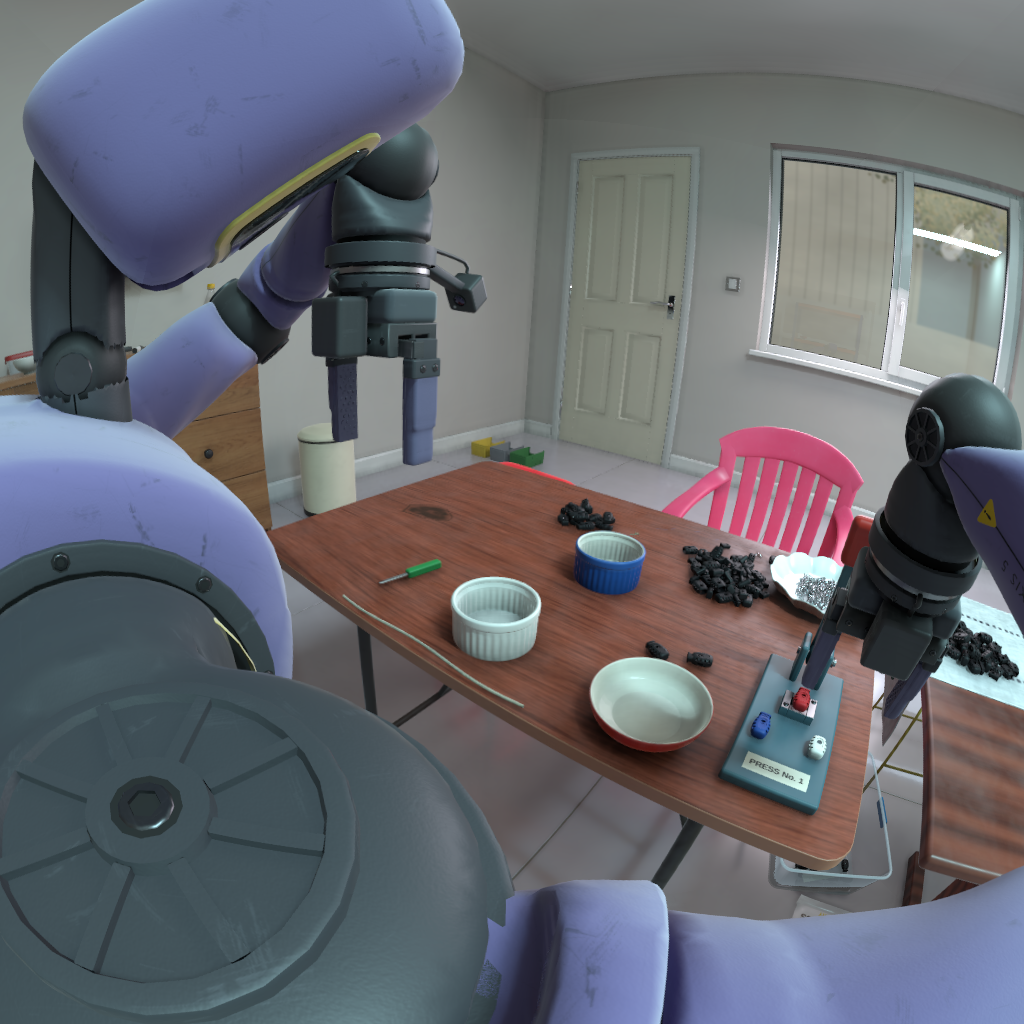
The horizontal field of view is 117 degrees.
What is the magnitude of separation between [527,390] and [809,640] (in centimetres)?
331.2

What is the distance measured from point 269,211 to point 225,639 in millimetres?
130

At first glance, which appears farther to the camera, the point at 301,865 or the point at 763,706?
the point at 763,706

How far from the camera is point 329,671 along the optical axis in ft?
3.957

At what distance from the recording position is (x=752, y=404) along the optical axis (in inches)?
103.39

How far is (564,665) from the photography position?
0.474 m

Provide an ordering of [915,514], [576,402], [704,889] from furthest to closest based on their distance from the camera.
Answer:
1. [576,402]
2. [704,889]
3. [915,514]

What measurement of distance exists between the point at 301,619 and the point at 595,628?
1148 millimetres

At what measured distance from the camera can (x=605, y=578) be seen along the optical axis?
0.590 meters

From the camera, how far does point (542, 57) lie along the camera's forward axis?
2168 mm

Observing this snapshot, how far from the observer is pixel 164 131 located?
0.272 ft

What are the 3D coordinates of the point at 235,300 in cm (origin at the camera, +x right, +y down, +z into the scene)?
(-23.5, -18.0, 35.5)

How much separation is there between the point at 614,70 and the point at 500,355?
212.1 centimetres

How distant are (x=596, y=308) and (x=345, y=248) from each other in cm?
311.4

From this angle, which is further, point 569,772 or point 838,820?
point 569,772

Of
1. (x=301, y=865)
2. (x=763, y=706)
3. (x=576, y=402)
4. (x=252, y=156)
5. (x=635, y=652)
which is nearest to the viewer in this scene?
(x=301, y=865)

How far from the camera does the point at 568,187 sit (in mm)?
2876

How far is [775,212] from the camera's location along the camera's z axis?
224.0 centimetres

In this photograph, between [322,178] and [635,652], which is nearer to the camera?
[322,178]

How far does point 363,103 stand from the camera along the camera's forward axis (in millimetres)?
116

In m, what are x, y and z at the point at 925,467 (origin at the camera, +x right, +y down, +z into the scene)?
(0.190, -0.020, 0.175)

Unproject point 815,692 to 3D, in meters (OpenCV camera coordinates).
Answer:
(0.301, 0.179, 0.413)

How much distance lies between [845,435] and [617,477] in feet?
4.446
